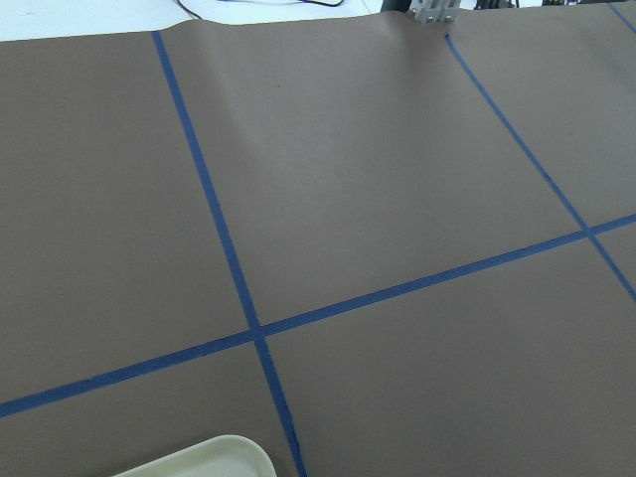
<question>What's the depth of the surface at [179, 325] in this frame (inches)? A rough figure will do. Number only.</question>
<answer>15</answer>
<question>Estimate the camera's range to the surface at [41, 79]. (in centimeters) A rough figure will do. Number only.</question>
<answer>48</answer>
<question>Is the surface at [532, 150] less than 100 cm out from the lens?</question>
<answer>Yes</answer>
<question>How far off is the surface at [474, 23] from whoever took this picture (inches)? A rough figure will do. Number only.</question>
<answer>28</answer>
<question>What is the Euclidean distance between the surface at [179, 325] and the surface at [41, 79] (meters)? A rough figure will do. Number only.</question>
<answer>0.31</answer>
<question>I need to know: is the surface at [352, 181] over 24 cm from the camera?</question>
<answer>Yes</answer>
